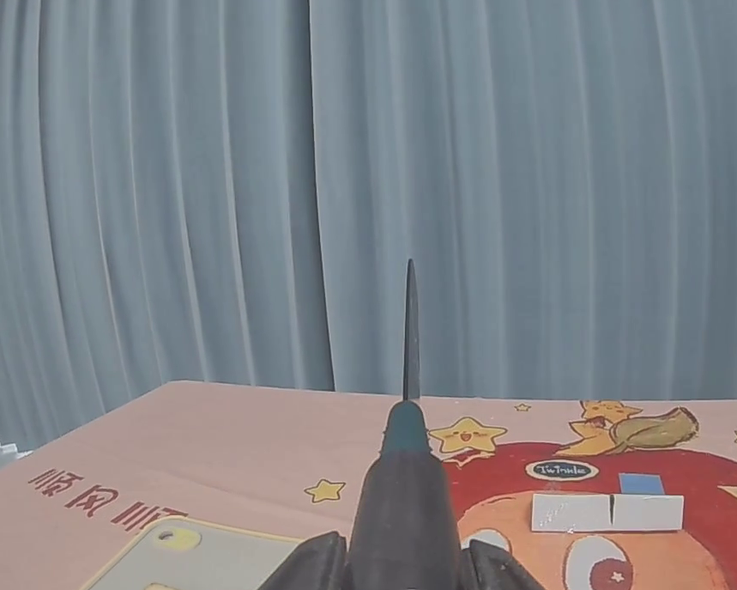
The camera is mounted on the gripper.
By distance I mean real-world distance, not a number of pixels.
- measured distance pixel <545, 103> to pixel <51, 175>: 1.727m
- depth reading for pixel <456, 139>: 1.018m
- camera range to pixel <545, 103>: 0.905m
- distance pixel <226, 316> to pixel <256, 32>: 0.800m
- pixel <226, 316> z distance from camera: 1.304m
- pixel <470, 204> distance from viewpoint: 1.020m
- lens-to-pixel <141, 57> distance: 1.262m
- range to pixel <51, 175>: 1.515m
